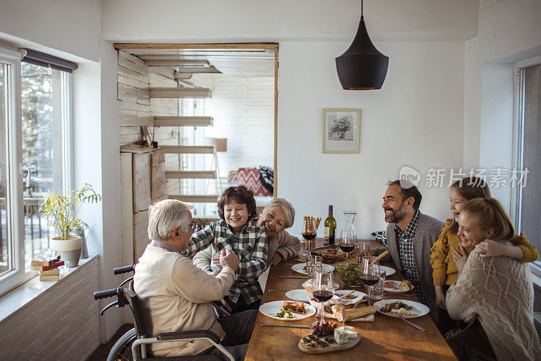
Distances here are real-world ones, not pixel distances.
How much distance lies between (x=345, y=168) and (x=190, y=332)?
94.5 inches

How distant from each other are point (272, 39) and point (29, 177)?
7.14 ft

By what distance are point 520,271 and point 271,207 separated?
5.10 feet

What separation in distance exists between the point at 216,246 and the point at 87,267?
56.9 inches

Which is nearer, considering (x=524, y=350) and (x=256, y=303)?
(x=524, y=350)

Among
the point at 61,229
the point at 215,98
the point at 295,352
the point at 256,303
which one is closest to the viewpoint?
the point at 295,352

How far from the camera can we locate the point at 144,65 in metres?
5.17

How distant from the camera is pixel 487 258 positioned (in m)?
2.34

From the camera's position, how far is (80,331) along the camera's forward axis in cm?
381

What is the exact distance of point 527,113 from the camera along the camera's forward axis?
379cm

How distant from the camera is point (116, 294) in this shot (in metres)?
2.32

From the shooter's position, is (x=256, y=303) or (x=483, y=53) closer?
(x=256, y=303)

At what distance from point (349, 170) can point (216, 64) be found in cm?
246

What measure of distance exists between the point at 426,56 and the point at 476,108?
0.60 m

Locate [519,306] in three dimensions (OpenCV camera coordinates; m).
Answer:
(1.15, 0.58, 2.30)

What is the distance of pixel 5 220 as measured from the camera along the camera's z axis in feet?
10.6

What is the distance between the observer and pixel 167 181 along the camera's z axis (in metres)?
5.85

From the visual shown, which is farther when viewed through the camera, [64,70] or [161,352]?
[64,70]

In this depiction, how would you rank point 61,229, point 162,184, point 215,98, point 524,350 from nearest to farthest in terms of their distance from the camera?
1. point 524,350
2. point 61,229
3. point 162,184
4. point 215,98

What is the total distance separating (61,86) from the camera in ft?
13.1

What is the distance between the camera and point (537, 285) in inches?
131

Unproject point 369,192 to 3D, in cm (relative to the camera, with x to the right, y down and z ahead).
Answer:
(86, 10, 428)

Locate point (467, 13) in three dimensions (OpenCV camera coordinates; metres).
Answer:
(1.59, -1.35, 4.00)
